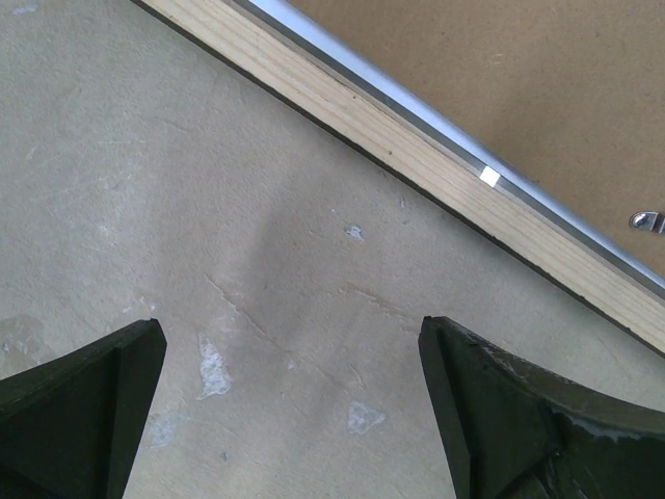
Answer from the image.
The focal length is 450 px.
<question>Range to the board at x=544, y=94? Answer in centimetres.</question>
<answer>The photo places the board at x=544, y=94 at a depth of 17.3 cm.</answer>
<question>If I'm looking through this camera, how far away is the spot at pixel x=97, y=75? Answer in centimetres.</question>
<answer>From where the picture was taken, the spot at pixel x=97, y=75 is about 16.7 cm away.</answer>
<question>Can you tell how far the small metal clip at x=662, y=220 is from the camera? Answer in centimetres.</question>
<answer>The distance between the lens and the small metal clip at x=662, y=220 is 18.6 cm.</answer>
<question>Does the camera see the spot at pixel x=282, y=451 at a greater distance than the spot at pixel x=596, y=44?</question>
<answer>Yes</answer>
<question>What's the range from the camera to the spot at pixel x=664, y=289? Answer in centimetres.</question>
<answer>By my estimate, the spot at pixel x=664, y=289 is 19.1 cm from the camera.</answer>
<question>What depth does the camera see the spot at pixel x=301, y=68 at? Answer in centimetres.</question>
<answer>The camera depth at the spot at pixel x=301, y=68 is 15.3 cm.</answer>
